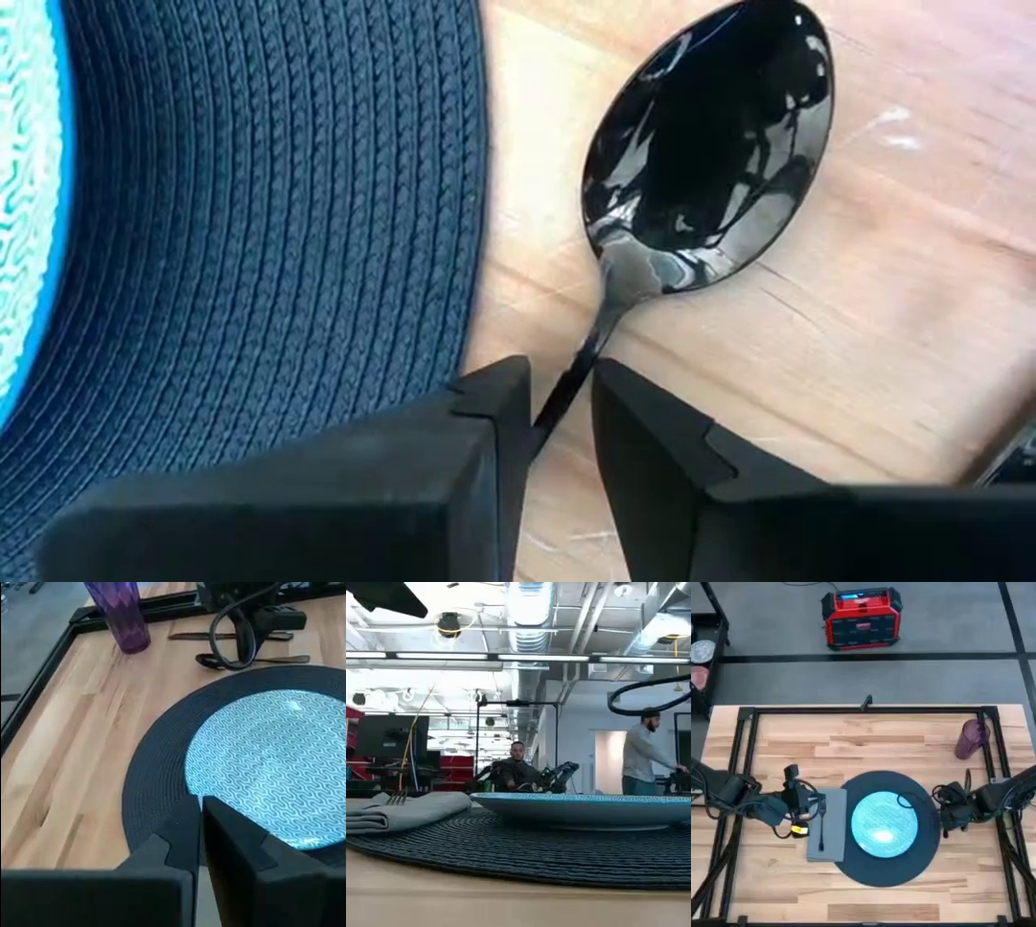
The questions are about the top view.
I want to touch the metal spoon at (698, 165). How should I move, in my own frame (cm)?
2.3 centimetres to the right, 4.4 centimetres up and 0.2 centimetres forward
